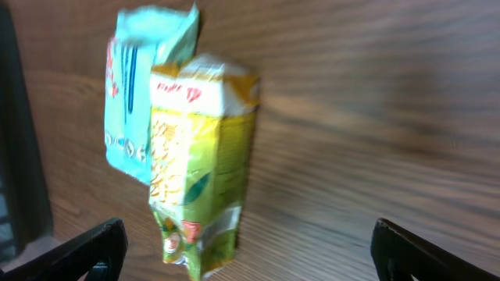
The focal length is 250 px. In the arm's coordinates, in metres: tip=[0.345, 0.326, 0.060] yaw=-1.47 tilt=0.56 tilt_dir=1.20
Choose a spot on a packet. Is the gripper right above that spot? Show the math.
Packet: pixel (204, 90)
Where the gripper would land: (303, 179)
Gap right in the image: about -0.041 m
Gap up in the image: about 0.052 m
Image right, in the arm's axes = (cos(yaw), sin(yaw)) = (cos(-1.47), sin(-1.47)) = (0.101, -0.995)
Image up, in the arm's axes = (-sin(yaw), cos(yaw)) = (0.995, 0.101)
Move = gap right * image right + gap up * image up = -0.041 * (0.101, -0.995) + 0.052 * (0.995, 0.101) = (0.048, 0.046) m
Target = tip + move = (0.345, 0.326) + (0.048, 0.046) = (0.393, 0.372) m
Length of the move = sqrt(0.048^2 + 0.046^2) = 0.066 m
Lined up (within 0.02 m)? 0.066 >= 0.02, so no
